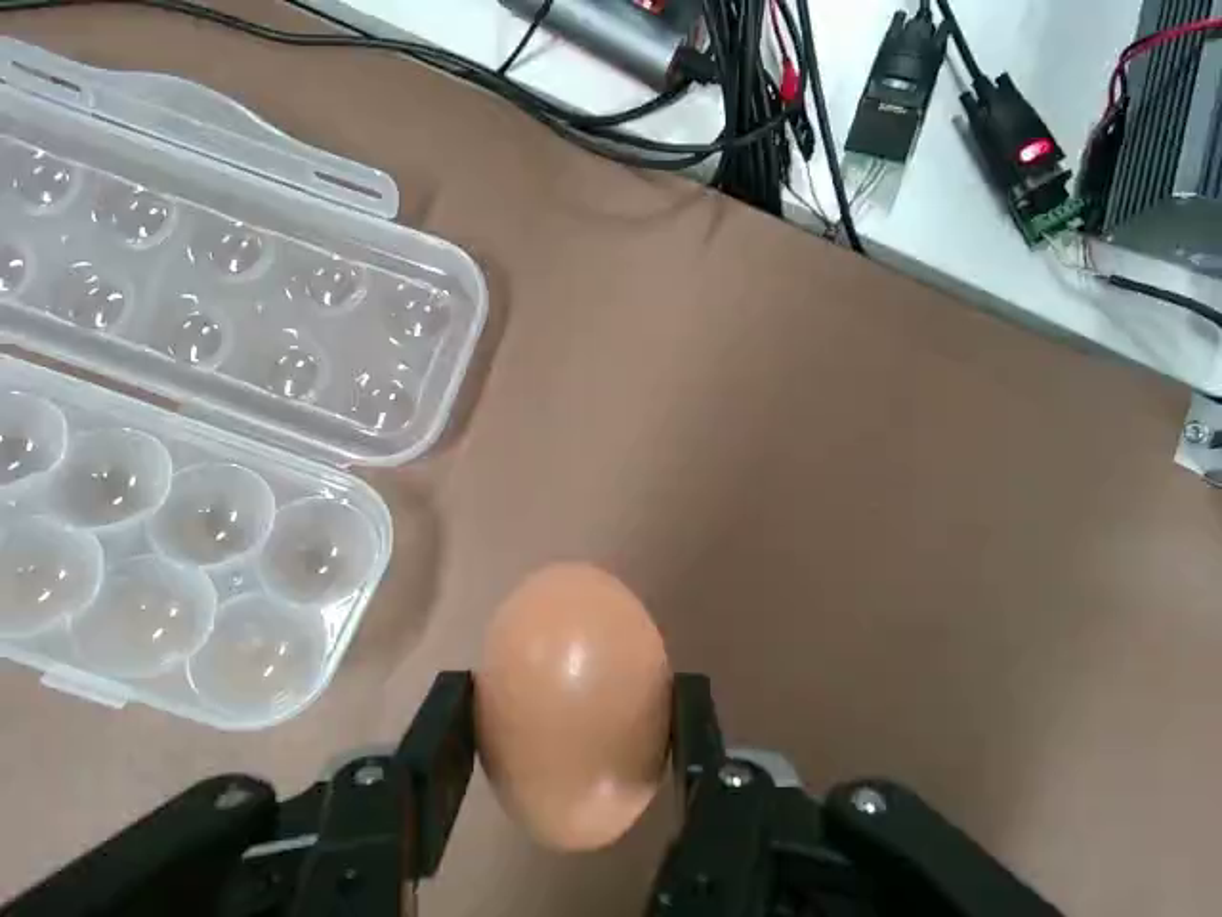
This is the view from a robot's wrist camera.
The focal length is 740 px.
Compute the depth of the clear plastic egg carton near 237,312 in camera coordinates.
roughly 34.7 centimetres

